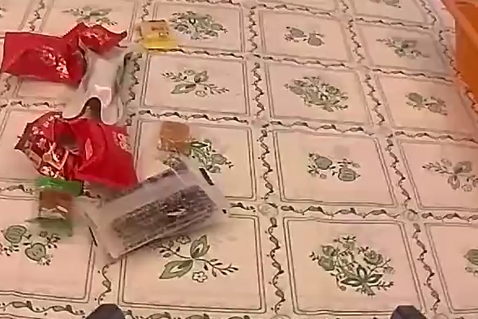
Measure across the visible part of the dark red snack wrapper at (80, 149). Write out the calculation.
Actual size ≈ 7.6 cm
Opposite edges: (20, 137), (132, 161)
Size in the image = √((132 − 20)² + (161 − 137)²) = 115 px
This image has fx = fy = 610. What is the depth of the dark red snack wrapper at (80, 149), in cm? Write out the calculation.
Distance from the camera = focal length × actual size / size in the image = 610 × 7.6 / 115 = 40.3 cm
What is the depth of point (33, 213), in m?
0.366
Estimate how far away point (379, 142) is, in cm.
47.2
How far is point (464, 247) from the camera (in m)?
0.405
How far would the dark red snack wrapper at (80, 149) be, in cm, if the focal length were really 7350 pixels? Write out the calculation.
Distance from the camera = focal length × actual size / size in the image = 7350 × 7.6 / 115 = 485.7 cm
